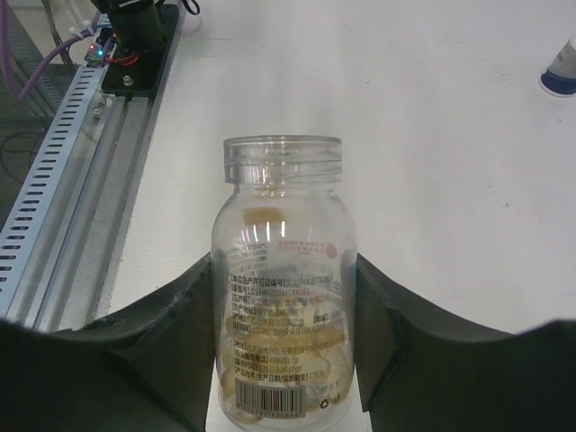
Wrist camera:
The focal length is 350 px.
**Question:** So how far is pixel [259, 14] from pixel [148, 382]? (Unit: inches)
**Answer:** 23.7 inches

**Question:** Pixel [70, 174] — depth? (Unit: inches)
**Answer:** 15.3 inches

**Question:** Could you check which is nearer to the camera, pixel [259, 14] or pixel [92, 142]?
**Answer:** Pixel [92, 142]

**Question:** How much distance separates the camera from pixel [148, 382]? (Unit: inches)
**Answer:** 2.6 inches

**Question:** Using depth, how far is pixel [21, 274] from pixel [223, 338]? (Unit: inches)
**Answer:** 12.6 inches

**Question:** In this picture, how far from the camera is pixel [21, 274]? (Unit: inches)
**Answer:** 13.0 inches

**Question:** Pixel [528, 74] closer than pixel [223, 338]? Yes or no?
**Answer:** No

